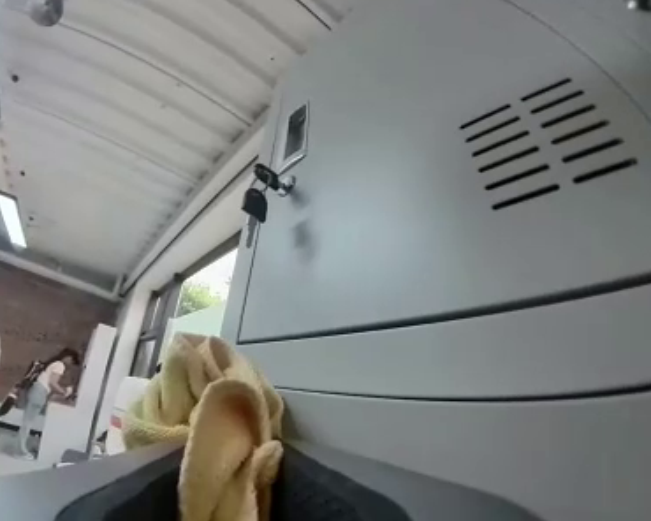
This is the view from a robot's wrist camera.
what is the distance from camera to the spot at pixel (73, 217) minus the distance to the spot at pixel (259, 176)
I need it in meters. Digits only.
1.99

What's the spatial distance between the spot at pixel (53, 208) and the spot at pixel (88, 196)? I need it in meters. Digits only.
0.70

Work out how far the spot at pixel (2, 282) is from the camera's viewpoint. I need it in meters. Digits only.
2.16

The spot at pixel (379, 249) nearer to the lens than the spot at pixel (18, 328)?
Yes.

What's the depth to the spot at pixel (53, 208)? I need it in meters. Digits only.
2.03

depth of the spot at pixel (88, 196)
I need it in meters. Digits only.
1.99

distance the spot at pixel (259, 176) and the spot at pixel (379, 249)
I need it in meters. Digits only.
0.13

